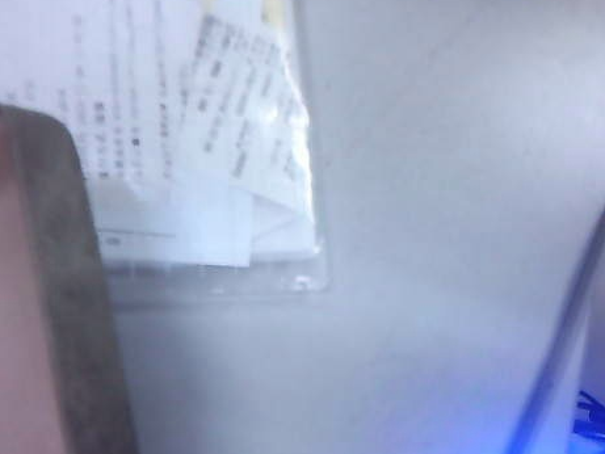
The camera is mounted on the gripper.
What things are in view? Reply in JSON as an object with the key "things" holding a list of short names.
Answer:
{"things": ["clear plastic sleeve", "printed papers", "pale grey surface", "flat object with a dark rounded border", "dark thin strip", "blue glow"]}
Please determine how far apart pixel column 603, row 129 and the printed paper sheet located at column 192, row 122 are. I need it in centimeters. No need to be exact. Spell it out.
Answer:
Fourteen centimetres.
Okay, pixel column 574, row 171 versus pixel column 351, row 347: which one's closer to the camera?
Answer:
Pixel column 351, row 347.
11 centimetres: is the printed paper sheet located at column 192, row 122 farther than that from the camera? True or false?
Answer:
True.
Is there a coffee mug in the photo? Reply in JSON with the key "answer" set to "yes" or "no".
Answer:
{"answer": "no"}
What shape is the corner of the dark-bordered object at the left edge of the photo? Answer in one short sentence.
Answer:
Its corner is rounded.
What's the length of the vector from pixel column 574, row 171 to pixel column 268, row 446 (centimeters)? No need to be exact. Spell it out.
Answer:
Fourteen centimetres.
